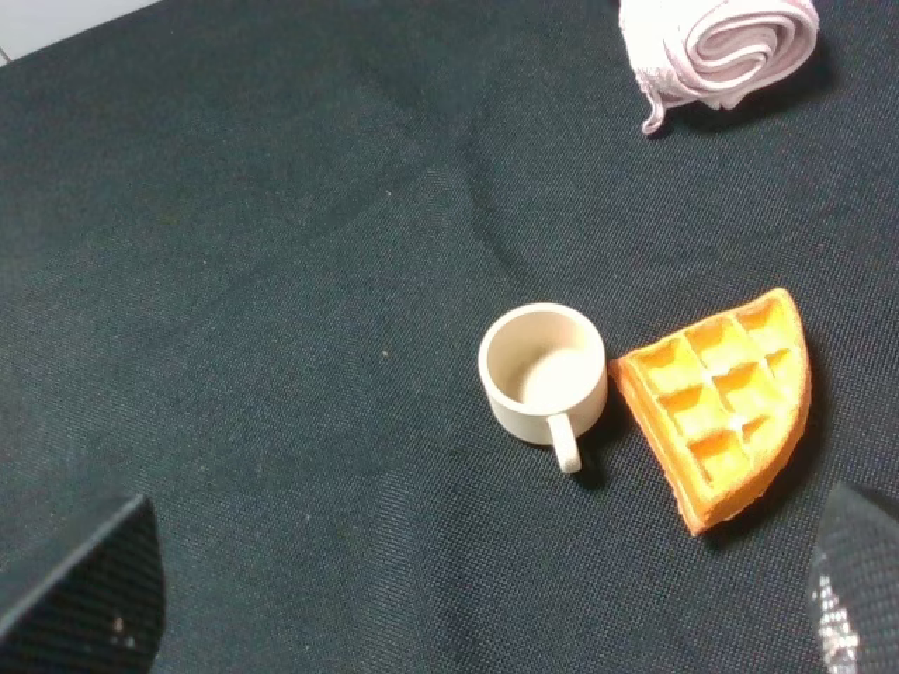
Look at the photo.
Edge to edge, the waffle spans 70 millimeters.
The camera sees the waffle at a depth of 349 millimeters.
